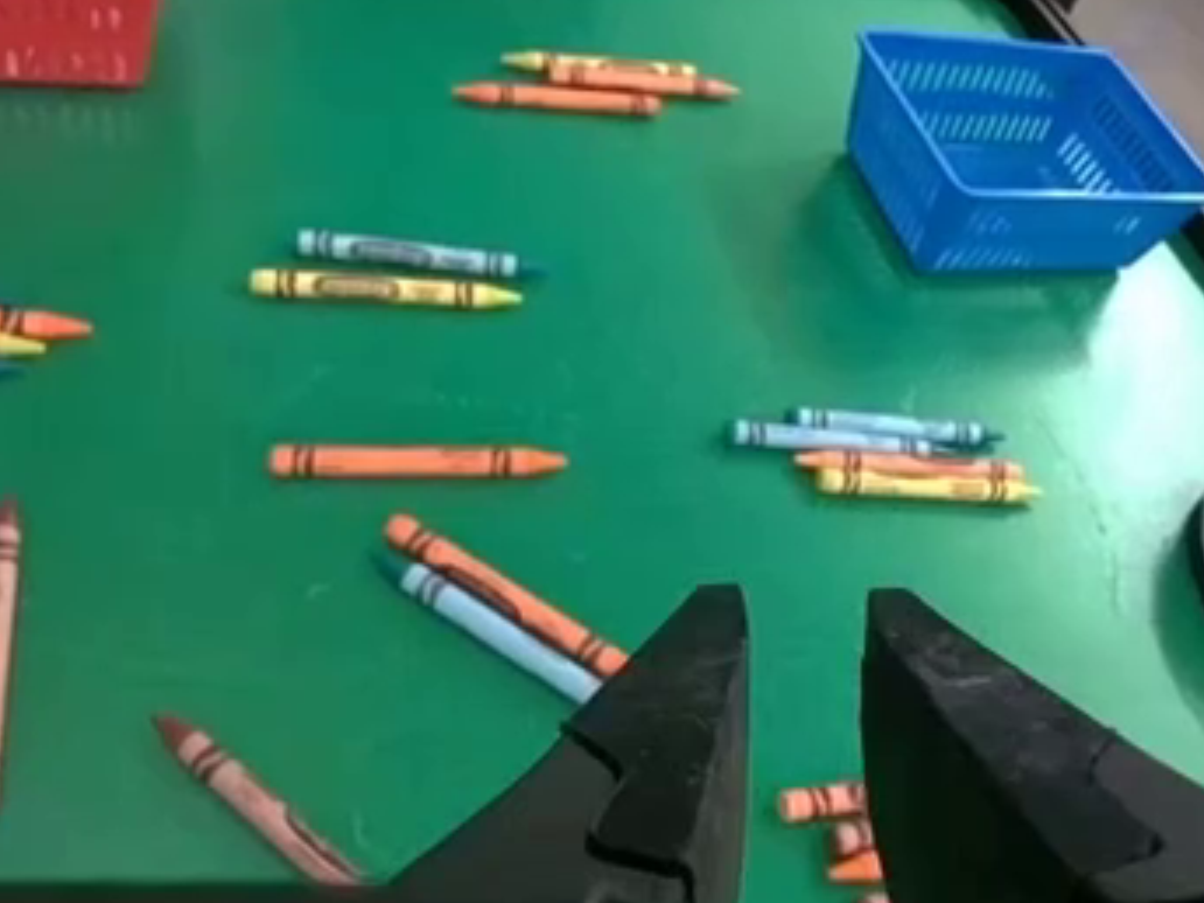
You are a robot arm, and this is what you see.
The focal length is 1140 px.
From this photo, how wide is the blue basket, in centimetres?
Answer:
16.0 cm
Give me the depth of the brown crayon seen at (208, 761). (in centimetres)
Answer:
28.5 cm
